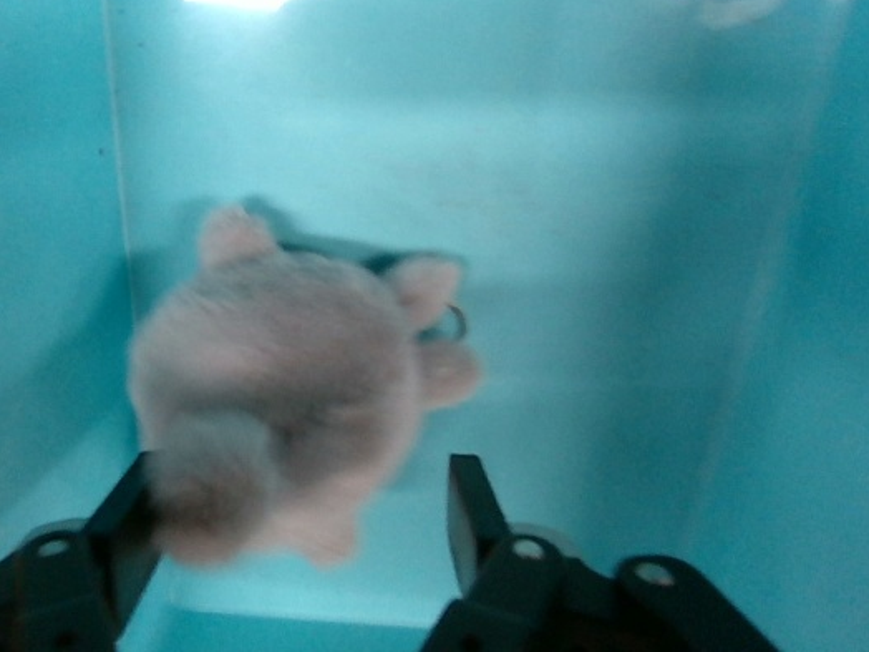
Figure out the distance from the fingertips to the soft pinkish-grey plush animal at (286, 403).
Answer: 2.6 centimeters
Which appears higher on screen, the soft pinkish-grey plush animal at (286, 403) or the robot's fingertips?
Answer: the soft pinkish-grey plush animal at (286, 403)
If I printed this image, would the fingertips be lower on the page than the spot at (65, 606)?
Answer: no
